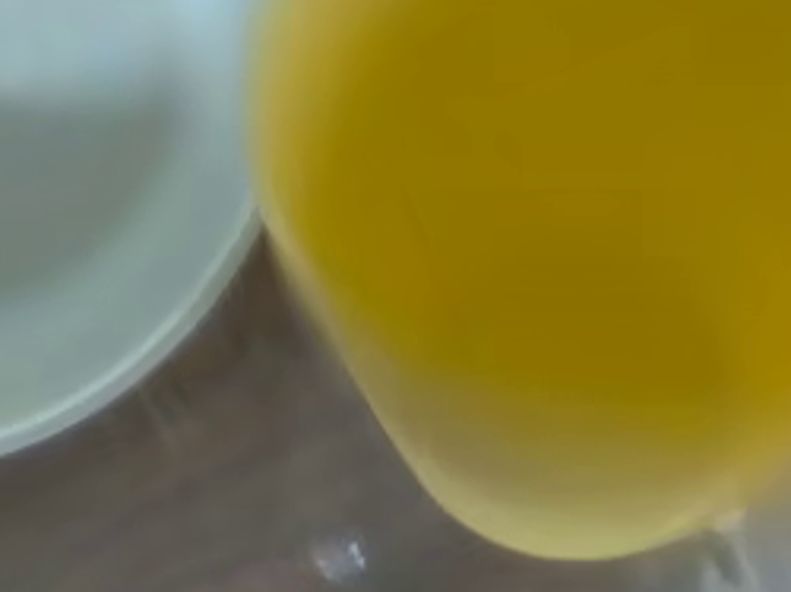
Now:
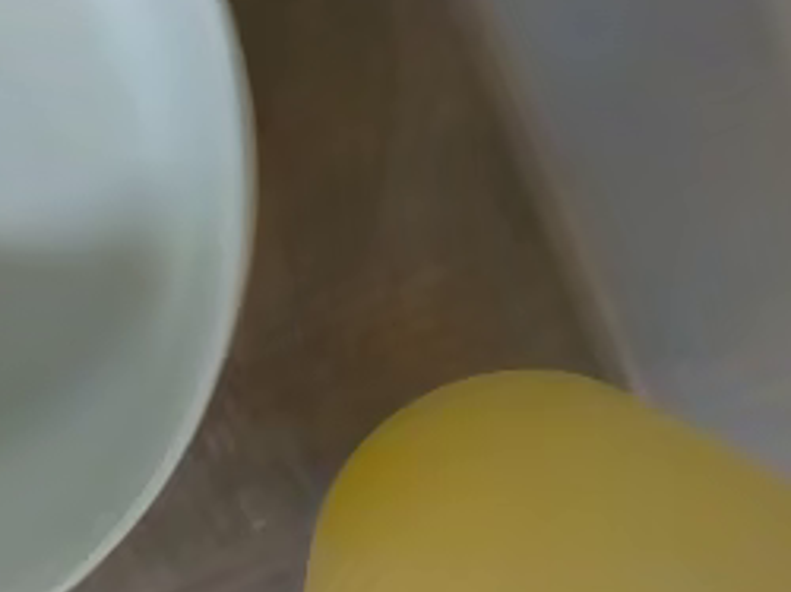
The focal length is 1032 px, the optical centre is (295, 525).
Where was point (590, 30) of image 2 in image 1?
out of view
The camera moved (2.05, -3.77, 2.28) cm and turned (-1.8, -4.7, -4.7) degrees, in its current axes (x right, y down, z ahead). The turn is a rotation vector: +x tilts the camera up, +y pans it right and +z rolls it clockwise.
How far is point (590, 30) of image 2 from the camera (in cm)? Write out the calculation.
Same point in image 1: out of view, so can't triangulate
Estimated depth ≈ 16.6 cm
